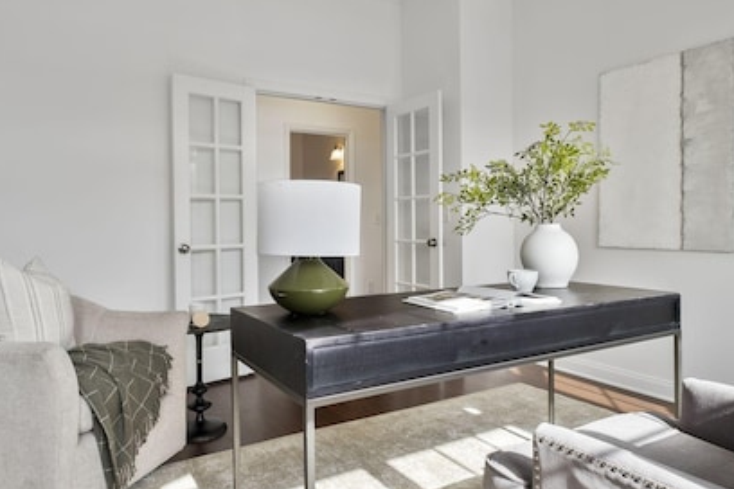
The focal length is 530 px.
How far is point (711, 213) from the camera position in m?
3.00

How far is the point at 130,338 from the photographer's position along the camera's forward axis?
94.0 inches

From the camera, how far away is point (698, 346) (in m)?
3.13

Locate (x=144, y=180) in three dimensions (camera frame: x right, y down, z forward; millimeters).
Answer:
(-1445, -416, 3333)

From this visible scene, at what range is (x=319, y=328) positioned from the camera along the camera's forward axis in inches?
52.9

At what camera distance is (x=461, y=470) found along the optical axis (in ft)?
7.43

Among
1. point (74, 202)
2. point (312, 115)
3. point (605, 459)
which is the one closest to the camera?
point (605, 459)

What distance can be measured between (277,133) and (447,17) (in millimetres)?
2115

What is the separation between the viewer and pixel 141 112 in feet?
10.9

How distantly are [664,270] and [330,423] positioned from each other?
7.11ft

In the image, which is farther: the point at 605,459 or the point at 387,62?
the point at 387,62

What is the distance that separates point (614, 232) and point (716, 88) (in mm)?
990

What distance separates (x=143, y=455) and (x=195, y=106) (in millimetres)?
2272

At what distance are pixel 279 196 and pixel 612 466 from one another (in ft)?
3.19

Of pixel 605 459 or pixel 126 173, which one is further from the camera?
pixel 126 173

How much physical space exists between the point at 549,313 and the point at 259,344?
868 mm

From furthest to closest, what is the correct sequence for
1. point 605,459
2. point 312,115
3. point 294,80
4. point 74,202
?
1. point 312,115
2. point 294,80
3. point 74,202
4. point 605,459

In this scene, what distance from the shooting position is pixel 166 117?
11.1 ft

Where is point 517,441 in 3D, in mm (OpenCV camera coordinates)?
(702, 928, 2575)

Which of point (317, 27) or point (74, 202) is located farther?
point (317, 27)

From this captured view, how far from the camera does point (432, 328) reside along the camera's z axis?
141 centimetres

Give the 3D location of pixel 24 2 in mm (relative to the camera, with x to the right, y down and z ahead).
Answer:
(-2002, -1412, 2932)

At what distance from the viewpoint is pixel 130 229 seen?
10.8ft
